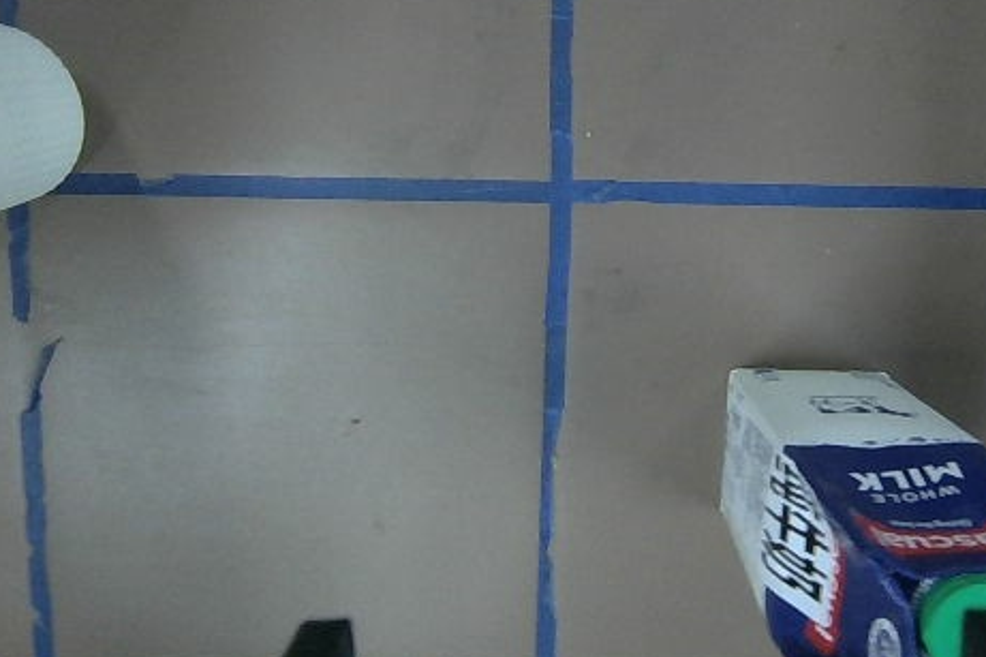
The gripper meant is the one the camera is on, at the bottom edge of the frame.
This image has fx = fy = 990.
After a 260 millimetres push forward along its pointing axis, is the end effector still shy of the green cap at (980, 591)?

Nope.

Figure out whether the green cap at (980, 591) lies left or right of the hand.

right

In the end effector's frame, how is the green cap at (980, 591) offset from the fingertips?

102 millimetres right, 45 millimetres down and 117 millimetres forward.

